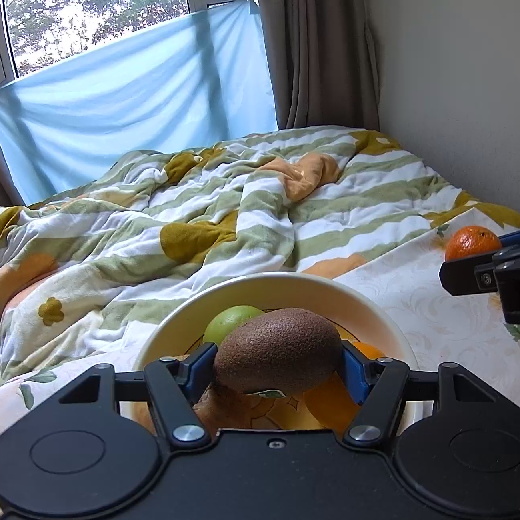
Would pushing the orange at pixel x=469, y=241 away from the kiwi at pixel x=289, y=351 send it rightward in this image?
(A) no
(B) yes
B

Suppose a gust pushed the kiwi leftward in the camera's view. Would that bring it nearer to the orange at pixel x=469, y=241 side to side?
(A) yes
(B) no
B

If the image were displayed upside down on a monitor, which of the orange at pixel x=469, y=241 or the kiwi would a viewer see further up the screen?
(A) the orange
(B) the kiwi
B

